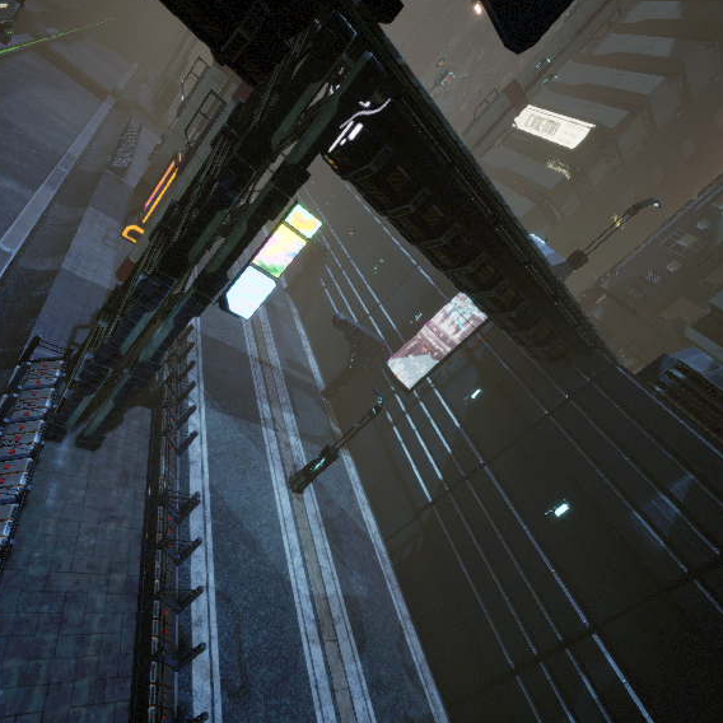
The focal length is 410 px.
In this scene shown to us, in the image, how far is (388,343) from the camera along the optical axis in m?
23.1

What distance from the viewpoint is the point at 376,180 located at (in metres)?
8.94

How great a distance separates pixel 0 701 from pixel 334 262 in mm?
27303

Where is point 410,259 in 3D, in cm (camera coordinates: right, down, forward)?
(292, -618, 2454)

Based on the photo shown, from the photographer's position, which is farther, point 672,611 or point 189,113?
point 189,113

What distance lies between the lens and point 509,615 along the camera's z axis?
545 inches

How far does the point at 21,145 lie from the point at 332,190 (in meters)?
21.6

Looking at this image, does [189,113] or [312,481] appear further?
[189,113]

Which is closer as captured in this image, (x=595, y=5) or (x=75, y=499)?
(x=75, y=499)

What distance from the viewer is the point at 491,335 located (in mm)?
18555

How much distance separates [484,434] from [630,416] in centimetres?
525

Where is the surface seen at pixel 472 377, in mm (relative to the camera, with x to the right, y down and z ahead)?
(5037, 710, 18646)

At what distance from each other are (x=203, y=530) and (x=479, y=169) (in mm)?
12146

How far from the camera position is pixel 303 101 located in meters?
7.61

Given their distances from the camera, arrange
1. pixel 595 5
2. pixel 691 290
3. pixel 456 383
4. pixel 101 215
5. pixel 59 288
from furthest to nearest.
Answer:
pixel 595 5 > pixel 691 290 > pixel 101 215 > pixel 456 383 > pixel 59 288

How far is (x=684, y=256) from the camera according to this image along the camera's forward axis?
25.0 metres

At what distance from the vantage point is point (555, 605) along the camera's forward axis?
43.0 feet

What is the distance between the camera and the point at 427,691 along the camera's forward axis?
46.4 feet

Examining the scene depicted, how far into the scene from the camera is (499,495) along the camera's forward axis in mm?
15583

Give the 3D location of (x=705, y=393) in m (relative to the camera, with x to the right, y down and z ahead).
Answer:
(10.73, 1.00, 13.01)

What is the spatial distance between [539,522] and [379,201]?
1211cm

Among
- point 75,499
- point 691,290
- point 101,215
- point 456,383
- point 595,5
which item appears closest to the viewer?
point 75,499

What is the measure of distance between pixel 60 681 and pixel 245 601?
15.2 feet
